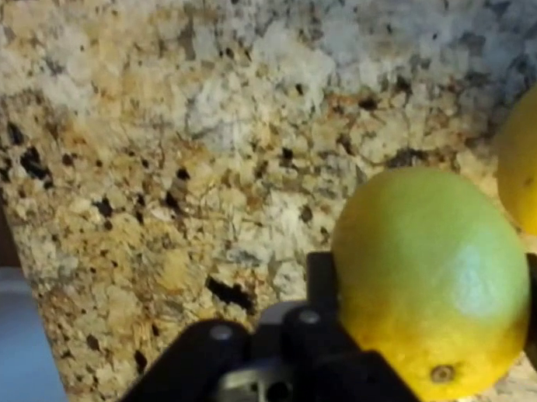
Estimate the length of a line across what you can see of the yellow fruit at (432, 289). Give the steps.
True size ≈ 6.4 cm
Opposite edges: (418, 167), (446, 399)
Size in the image = √((446 − 418)² + (399 − 167)²) = 234 px
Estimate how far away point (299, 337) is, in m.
0.117
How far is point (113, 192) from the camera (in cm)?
31.6
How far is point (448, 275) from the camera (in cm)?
13.8
